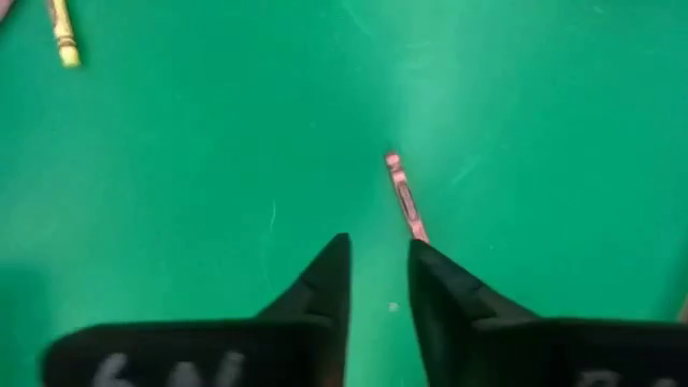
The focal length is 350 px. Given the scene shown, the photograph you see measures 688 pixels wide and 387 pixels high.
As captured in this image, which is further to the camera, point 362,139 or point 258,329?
point 362,139

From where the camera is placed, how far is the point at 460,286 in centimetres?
7.6

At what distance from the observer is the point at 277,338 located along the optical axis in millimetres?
37

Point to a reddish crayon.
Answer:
[404,200]

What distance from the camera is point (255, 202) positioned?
0.248 meters

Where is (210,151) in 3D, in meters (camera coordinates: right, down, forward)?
(-0.097, -0.031, 0.244)

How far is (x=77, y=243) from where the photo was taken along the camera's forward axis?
26.3 cm

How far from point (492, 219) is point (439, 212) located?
38mm

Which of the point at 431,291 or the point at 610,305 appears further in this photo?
the point at 610,305

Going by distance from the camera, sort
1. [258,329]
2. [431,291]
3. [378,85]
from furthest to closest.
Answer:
[378,85] → [431,291] → [258,329]

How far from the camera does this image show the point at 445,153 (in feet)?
0.779

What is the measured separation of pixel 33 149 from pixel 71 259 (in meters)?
0.086

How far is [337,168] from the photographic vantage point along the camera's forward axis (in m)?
0.242

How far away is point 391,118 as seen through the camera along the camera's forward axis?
0.235 m

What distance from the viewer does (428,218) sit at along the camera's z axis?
0.244m

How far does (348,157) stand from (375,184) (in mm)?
26

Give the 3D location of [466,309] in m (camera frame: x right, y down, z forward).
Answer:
(0.022, 0.021, 0.065)
